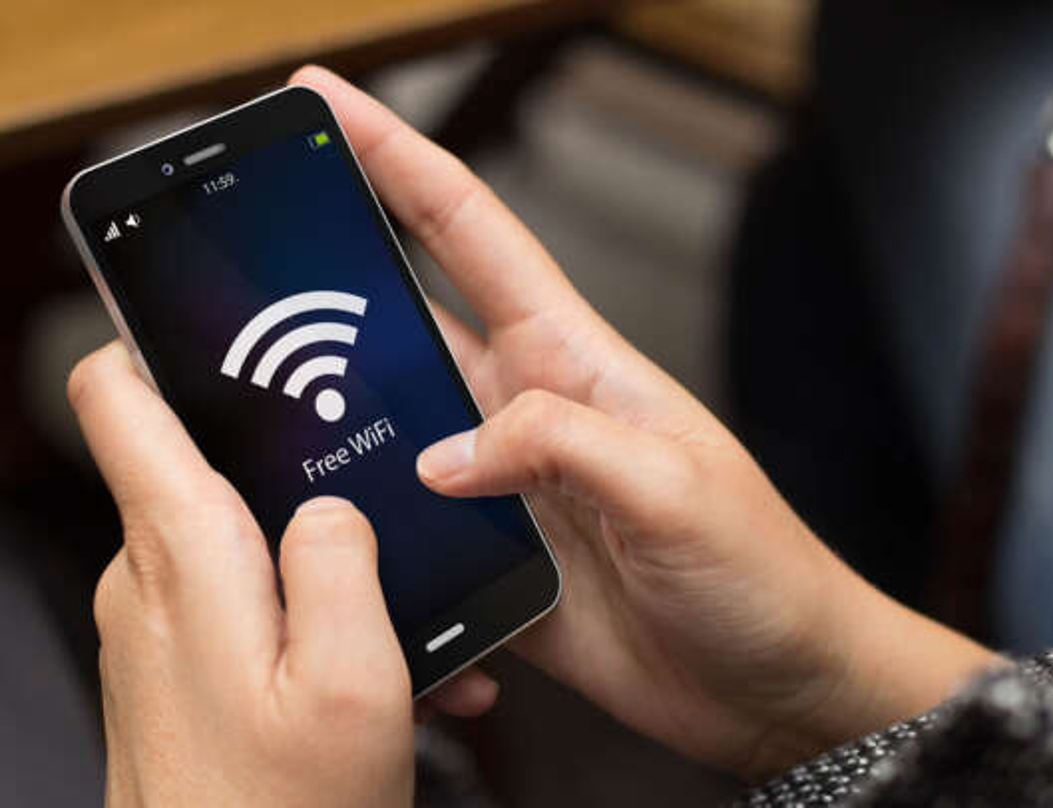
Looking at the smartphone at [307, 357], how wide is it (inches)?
2.4 in.
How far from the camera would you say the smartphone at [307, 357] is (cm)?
38.4 cm.
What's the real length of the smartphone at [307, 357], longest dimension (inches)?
5.6 in.
